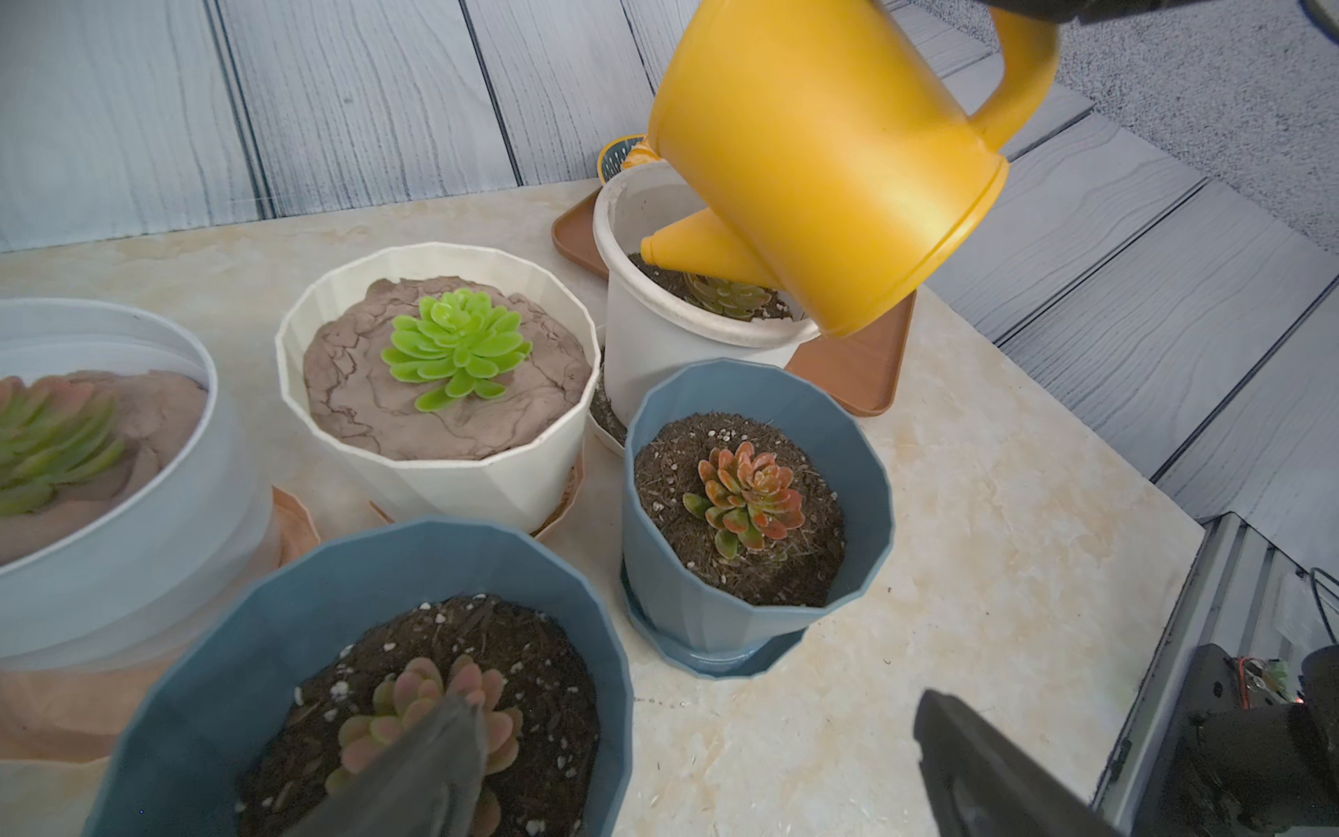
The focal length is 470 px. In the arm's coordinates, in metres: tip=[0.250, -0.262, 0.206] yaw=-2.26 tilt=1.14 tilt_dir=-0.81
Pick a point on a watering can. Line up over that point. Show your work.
Watering can: at (818, 167)
Where the gripper would land: (623, 757)
Offset right in the image ≈ 0.037 m
Offset up in the image ≈ 0.152 m
Image right, in the arm's axes = (cos(yaw), sin(yaw)) = (cos(-2.26), sin(-2.26)) = (-0.636, -0.772)
Image up, in the arm's axes = (-sin(yaw), cos(yaw)) = (0.772, -0.636)
Move = offset right × image right + offset up × image up = 0.037 × (-0.636, -0.772) + 0.152 × (0.772, -0.636) = (0.094, -0.125) m
Target = tip + move = (0.250, -0.262) + (0.094, -0.125) = (0.344, -0.387) m
Length of the move = √(0.094² + (-0.125)²) = 0.156 m
Lined up before moving (within 0.02 m)? 0.156 ≥ 0.02, so no
